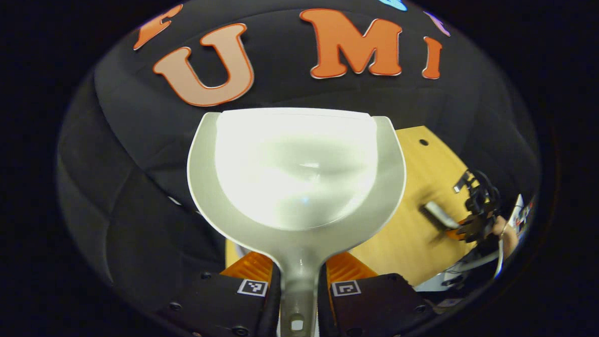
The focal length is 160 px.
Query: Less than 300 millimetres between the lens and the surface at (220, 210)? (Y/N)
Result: Y.
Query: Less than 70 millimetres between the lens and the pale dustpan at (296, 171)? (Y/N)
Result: N.
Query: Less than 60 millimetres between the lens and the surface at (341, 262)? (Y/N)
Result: N.
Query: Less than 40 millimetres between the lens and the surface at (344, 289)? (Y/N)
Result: N.
